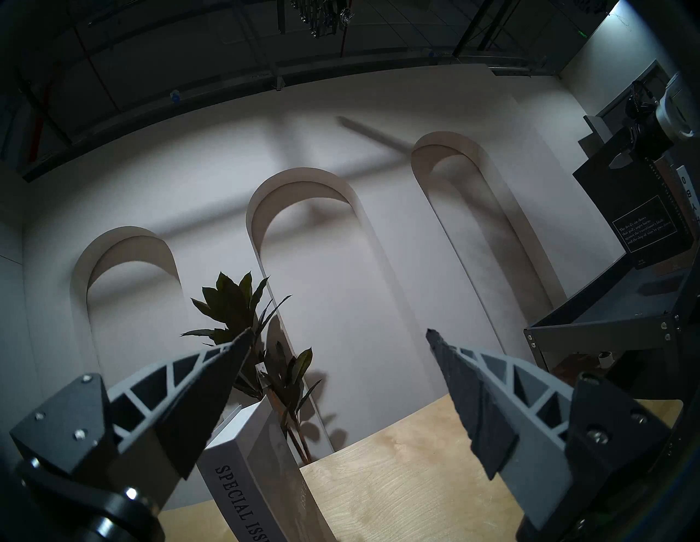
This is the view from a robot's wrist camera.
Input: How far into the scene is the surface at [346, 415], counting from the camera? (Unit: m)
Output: 1.67 m
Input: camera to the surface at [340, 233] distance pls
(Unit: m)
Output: 1.98 m
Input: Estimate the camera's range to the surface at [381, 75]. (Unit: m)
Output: 2.23 m
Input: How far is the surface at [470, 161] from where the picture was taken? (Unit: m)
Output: 2.34 m
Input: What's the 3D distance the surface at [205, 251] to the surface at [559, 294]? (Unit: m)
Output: 2.66 m
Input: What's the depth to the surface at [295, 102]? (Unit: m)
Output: 2.02 m
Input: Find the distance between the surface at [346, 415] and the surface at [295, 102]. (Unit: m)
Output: 2.36 m
